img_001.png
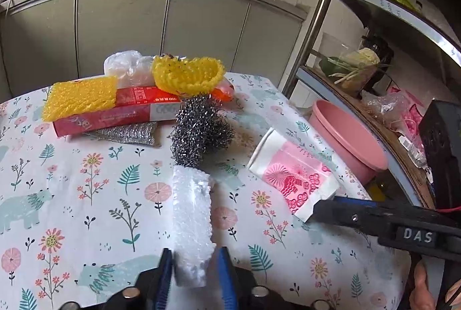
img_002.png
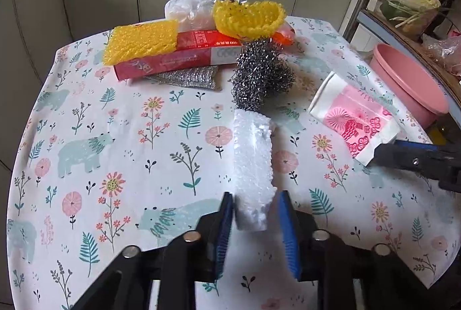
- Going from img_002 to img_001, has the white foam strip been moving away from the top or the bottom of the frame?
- The top.
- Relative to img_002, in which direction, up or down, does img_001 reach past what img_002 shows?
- Up.
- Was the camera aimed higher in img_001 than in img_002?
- Yes.
